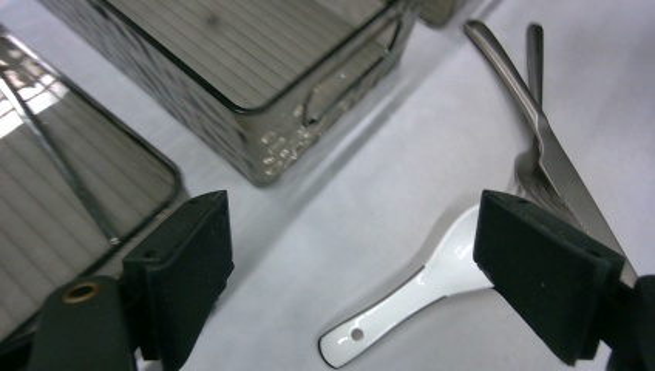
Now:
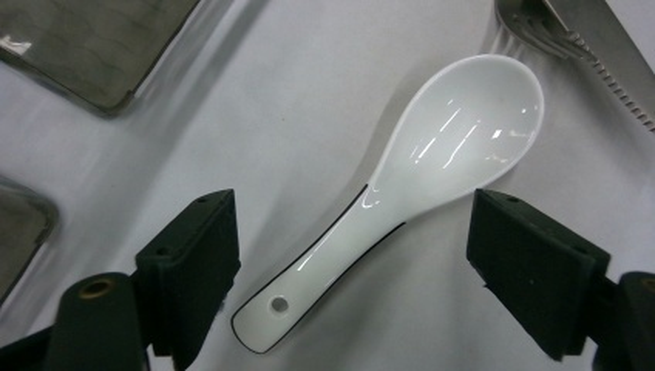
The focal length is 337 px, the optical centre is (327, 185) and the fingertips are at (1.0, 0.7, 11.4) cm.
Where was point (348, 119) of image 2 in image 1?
[413, 221]
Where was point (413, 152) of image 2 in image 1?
[457, 250]
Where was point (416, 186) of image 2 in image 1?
[456, 274]
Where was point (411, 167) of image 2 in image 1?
[455, 261]
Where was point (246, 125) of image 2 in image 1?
[346, 211]
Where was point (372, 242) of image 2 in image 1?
[425, 304]
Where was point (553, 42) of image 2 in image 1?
[551, 202]
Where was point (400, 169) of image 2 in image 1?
[447, 260]
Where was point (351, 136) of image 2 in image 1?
[413, 233]
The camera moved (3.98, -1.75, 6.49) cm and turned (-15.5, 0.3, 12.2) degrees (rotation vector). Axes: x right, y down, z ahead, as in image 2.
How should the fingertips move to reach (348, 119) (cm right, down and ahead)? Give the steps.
In image 1: (413, 221)
Lens distortion: small
With the camera's turn undone = (413, 221) rotated by (15.5, -0.3, -12.2) degrees = (408, 111)
Disparity in x = 408 - 348 = 60 px
Pixels from centre = 408 - 327 = 81 px
Depth = (focal length * move right - pixels from centre * move ahead) / disparity = (337 * 3.98 - 81 * 6.49) / 60 = (1341.26 - 525.69) / 60 = 815.57 / 60 = 13.6 cm
Right of the camera = (x - centre x) * depth / focal length = (348 - 327) * 13.6 / 337 = 0.8 cm
Down from the camera = (y - centre y) * depth / focal length = (119 - 185) * 13.6 / 337 = -2.7 cm
From the fingertips = (right, down, depth) - fingertips = (0.8, -2.7, 13.6) - (1.0, 0.7, 11.4) = (-0.2, -3.4, 2.2) cm
Would the fingertips close on that exact spot? no
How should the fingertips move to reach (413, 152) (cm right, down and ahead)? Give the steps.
In image 1: (457, 250)
Lens distortion: small
With the camera's turn undone = (457, 250) rotated by (15.5, -0.3, -12.2) degrees = (455, 130)
Disparity in x = 455 - 413 = 42 px
Pixels from centre = 455 - 327 = 128 px
Depth = (focal length * move right - pixels from centre * move ahead) / disparity = (337 * 3.98 - 128 * 6.49) / 42 = (1341.26 - 830.72) / 42 = 510.54 / 42 = 12.2 cm
Right of the camera = (x - centre x) * depth / focal length = (413 - 327) * 12.2 / 337 = 3.1 cm
Down from the camera = (y - centre y) * depth / focal length = (152 - 185) * 12.2 / 337 = -1.2 cm
From the fingertips = (right, down, depth) - fingertips = (3.1, -1.2, 12.2) - (1.0, 0.7, 11.4) = (2.1, -1.9, 0.8) cm
Would the fingertips close on that exact spot? maybe
